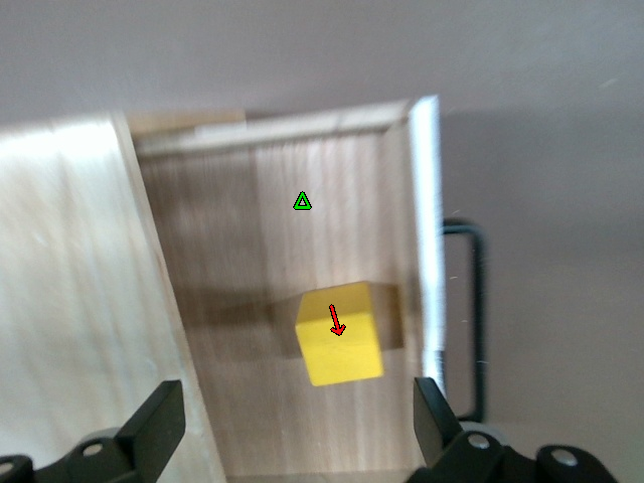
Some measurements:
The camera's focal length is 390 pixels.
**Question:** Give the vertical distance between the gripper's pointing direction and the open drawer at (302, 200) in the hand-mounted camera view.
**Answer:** 3.0 in up.

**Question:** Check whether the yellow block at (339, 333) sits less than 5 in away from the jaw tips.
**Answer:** Yes.

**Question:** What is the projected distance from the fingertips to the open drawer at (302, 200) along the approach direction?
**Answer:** About 4.4 in.

